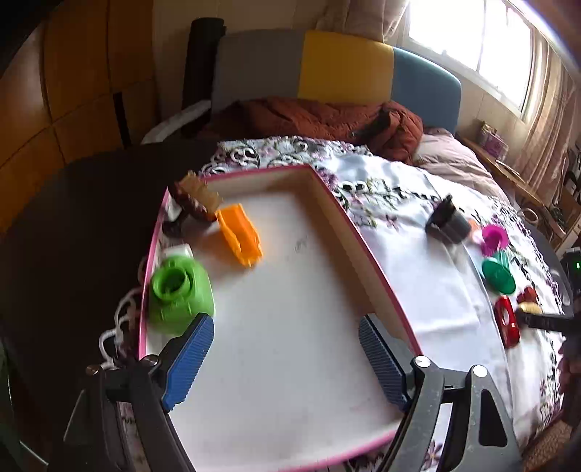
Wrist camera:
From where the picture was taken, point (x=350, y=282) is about 19.6 cm away.
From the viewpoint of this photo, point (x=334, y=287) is 19.2 cm away.
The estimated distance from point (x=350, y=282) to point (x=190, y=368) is 15.5 cm.
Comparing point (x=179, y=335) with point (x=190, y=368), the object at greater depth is point (x=179, y=335).
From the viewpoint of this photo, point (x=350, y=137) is 55.6 cm away.
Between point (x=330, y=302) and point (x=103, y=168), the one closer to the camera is point (x=330, y=302).
